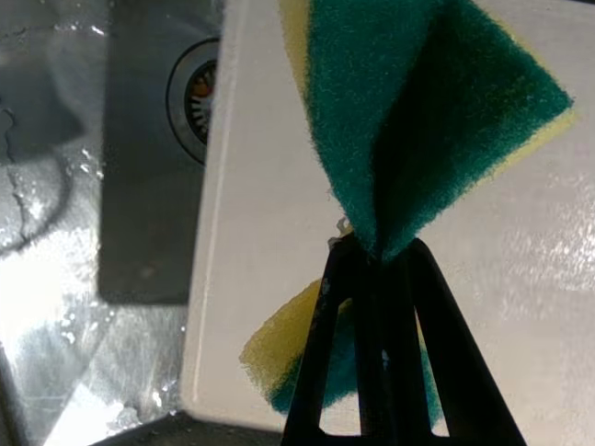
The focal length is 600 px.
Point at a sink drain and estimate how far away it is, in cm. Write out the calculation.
Position in the image: (191, 78)
Edge pixels: (183, 148), (196, 45)
Size in the image = sqrt((196 - 183)**2 + (148 - 45)**2) = 104 px
Real size ~ 8.6 cm
Depth = focal length * real size / size in the image = 600 * 8.6 / 104 = 49.6 cm
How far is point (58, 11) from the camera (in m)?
0.435
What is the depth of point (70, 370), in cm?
46.5
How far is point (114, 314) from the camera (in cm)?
47.9
